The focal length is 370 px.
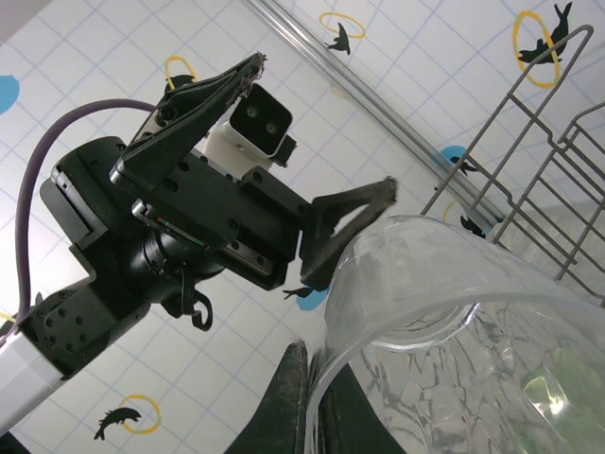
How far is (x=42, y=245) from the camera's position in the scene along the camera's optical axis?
0.670 m

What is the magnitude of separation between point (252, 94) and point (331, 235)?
116mm

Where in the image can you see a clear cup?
(454, 312)

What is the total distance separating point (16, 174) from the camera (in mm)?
672

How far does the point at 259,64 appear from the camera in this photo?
0.158 metres

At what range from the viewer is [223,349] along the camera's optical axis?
707mm

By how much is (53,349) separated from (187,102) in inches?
8.29

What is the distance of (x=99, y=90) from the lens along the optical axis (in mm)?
704

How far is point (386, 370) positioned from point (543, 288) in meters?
0.091

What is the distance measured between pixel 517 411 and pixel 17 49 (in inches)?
36.16

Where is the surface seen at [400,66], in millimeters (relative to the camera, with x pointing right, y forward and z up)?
(166, 649, 284)

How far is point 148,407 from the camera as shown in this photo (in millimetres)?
679

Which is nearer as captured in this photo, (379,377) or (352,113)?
(379,377)

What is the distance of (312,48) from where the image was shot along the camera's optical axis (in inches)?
29.63

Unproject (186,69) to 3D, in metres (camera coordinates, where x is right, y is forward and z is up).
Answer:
(-0.238, 0.734, 0.315)

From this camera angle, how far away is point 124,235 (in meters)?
0.265

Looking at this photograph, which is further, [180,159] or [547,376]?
[180,159]
